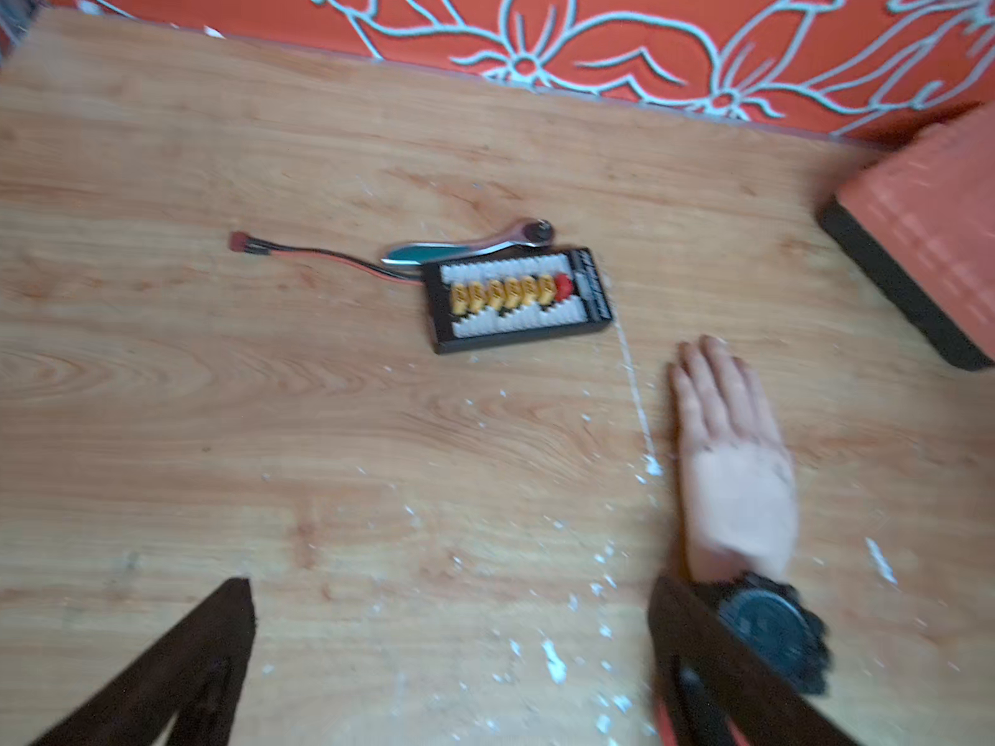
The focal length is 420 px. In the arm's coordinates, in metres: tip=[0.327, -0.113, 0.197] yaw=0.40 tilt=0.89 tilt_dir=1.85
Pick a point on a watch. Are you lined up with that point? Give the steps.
Watch: at (757, 607)
Going straight down, the gripper lands at: (403, 571)
Offset right in the image ≈ 0.186 m
Offset up in the image ≈ -0.016 m
Image right, in the arm's axes = (cos(yaw), sin(yaw)) = (cos(0.40), sin(0.40)) = (0.921, 0.389)
Image up, in the arm's axes = (-sin(yaw), cos(yaw)) = (-0.389, 0.921)
Move = offset right × image right + offset up × image up = 0.186 × (0.921, 0.389) + (-0.016) × (-0.389, 0.921) = (0.178, 0.058) m
Goal = tip + move = (0.327, -0.113) + (0.178, 0.058) = (0.505, -0.055) m
Length of the move = √(0.178² + 0.058²) = 0.187 m
Lined up (within 0.02 m)? 0.187 ≥ 0.02, so no
